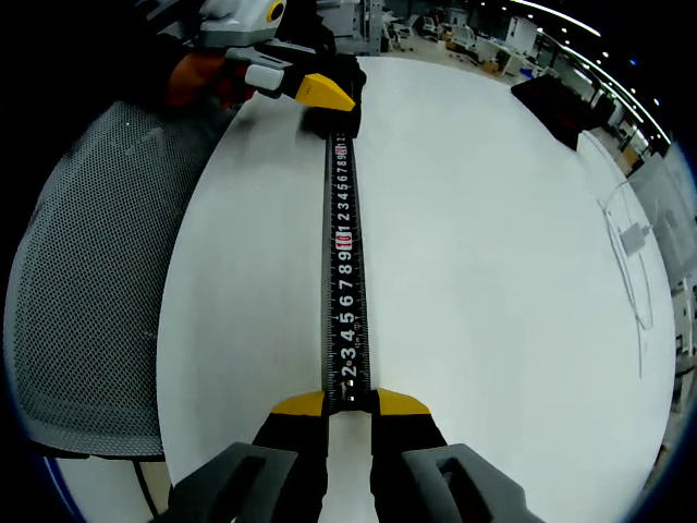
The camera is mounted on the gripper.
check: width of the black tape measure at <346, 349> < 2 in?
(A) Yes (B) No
(A)
